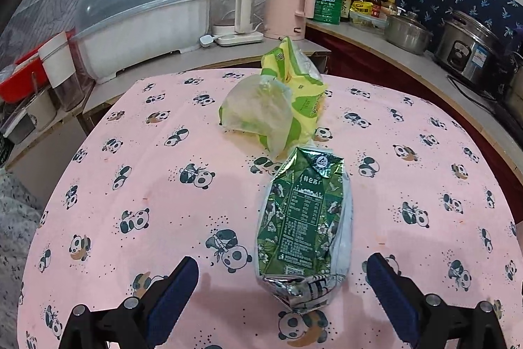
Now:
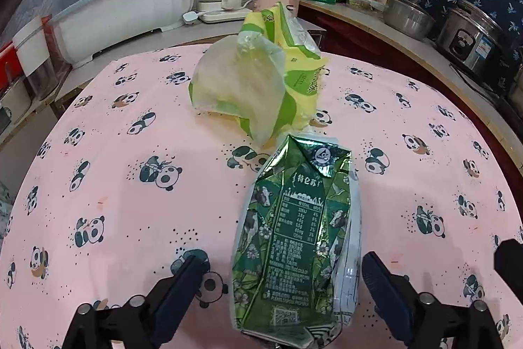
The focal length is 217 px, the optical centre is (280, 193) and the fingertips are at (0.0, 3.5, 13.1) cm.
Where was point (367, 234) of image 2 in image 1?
[358, 221]
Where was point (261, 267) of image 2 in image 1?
[277, 237]
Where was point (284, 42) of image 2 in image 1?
[292, 72]
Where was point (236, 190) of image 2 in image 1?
[257, 188]
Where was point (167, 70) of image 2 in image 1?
[193, 92]
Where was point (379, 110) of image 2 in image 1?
[373, 125]
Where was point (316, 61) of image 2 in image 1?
[319, 86]
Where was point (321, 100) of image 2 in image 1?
[324, 119]
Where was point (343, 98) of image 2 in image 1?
[343, 116]
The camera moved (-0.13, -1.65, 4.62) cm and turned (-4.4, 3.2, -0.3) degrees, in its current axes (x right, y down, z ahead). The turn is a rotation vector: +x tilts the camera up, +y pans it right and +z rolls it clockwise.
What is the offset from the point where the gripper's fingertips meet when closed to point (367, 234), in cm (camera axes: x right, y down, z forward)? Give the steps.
In image 1: (358, 221)
Lens distortion: small
With the camera's turn undone = (358, 221) rotated by (4.4, -3.2, 0.3) degrees = (344, 204)
Parallax in y = 204 - 234 = -30 px
Pixels from centre = 204 - 193 = 11 px
Depth = (focal length · move down - pixels from centre · move ahead) / parallax = (217 · (-1.65) - 11 · 4.62) / (-30) = (-358.05 - 50.82) / (-30) = -408.87 / (-30) = 13.6 cm
Right of the camera ≈ 5.8 cm
Down from the camera ≈ 2.7 cm
From the fingertips = (right, down, depth) - fingertips = (5.8, 2.7, 13.6) - (0.0, 3.5, 13.1) = (5.8, -0.8, 0.5) cm
Between the fingers? no
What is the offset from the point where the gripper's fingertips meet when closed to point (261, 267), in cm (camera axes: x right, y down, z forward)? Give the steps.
In image 1: (277, 237)
Lens distortion: small
With the camera's turn undone = (277, 237) rotated by (4.4, -3.2, 0.3) degrees = (265, 220)
Parallax in y = 220 - 267 = -47 px
Pixels from centre = 220 - 193 = 27 px
Depth = (focal length · move down - pixels from centre · move ahead) / parallax = (217 · (-1.65) - 27 · 4.62) / (-47) = (-358.05 - 124.74) / (-47) = -482.79 / (-47) = 10.3 cm
Right of the camera = (x - centre x) · depth / focal length = (261 - 280) · 10.3 / 217 = -0.9 cm
Down from the camera = (y - centre y) · depth / focal length = (267 - 193) · 10.3 / 217 = 3.5 cm
From the fingertips = (right, down, depth) - fingertips = (-0.9, 3.5, 10.3) - (0.0, 3.5, 13.1) = (-0.9, 0.0, -2.8) cm
Between the fingers? maybe
